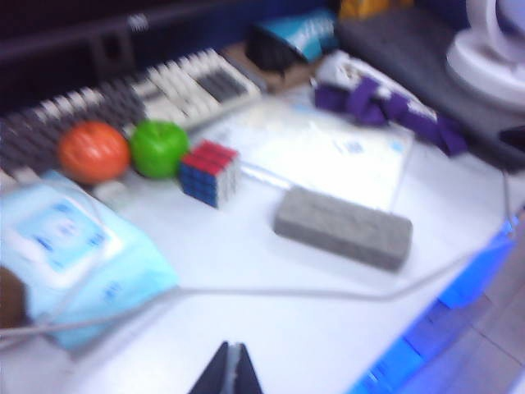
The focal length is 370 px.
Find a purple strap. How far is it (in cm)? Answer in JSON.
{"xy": [372, 111], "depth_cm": 61.5}
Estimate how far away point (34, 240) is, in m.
0.387
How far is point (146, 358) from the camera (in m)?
0.350
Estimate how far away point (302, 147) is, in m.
0.573
